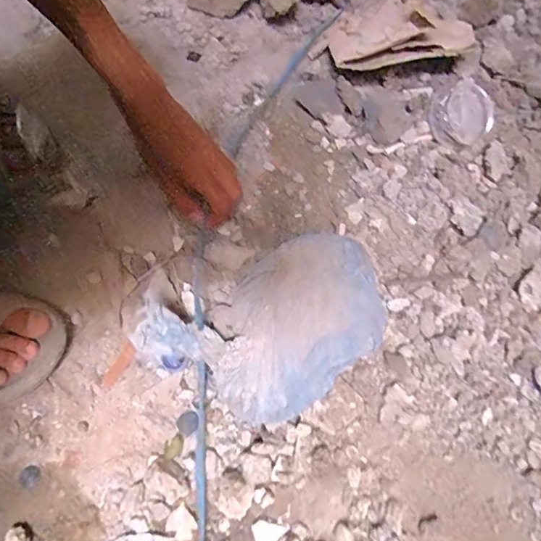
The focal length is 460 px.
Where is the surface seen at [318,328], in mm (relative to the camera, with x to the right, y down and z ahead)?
(46, 56, 438)

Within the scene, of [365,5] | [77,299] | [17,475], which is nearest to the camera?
[17,475]

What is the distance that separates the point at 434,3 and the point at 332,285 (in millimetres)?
575

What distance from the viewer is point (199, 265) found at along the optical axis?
582 millimetres

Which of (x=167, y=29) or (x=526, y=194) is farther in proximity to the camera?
(x=167, y=29)

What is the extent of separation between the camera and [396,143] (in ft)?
2.06

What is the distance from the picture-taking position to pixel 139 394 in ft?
1.73

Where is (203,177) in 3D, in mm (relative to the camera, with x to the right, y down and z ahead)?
(-74, -103, 505)

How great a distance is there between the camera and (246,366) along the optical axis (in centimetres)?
47.6

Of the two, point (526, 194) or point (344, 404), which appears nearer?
point (344, 404)

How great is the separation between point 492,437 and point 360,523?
161mm

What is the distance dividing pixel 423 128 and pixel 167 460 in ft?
1.76

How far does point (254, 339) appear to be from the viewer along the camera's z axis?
0.48 metres

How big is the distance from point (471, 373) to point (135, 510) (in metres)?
0.39

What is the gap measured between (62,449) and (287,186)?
41.3 centimetres

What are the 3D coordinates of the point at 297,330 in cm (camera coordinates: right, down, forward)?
(2.7, 5.9, 44.8)

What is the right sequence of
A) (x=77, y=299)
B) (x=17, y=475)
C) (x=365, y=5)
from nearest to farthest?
(x=17, y=475)
(x=77, y=299)
(x=365, y=5)

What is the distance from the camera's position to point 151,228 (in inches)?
23.83

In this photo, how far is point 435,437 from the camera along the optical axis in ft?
1.57

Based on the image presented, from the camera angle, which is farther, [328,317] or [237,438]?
[237,438]

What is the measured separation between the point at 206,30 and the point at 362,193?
0.38 metres

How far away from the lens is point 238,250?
58.4cm

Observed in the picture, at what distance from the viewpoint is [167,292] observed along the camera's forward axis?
0.57 metres
